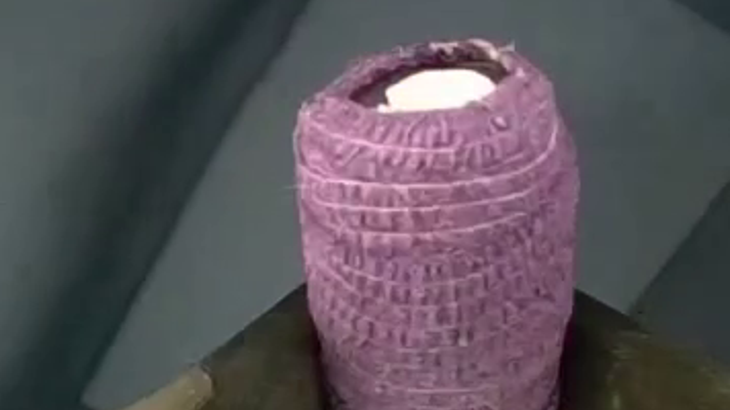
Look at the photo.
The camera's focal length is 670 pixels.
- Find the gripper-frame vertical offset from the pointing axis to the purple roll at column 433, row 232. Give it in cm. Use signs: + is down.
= -2.5
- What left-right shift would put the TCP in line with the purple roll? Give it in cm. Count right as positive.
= -0.4
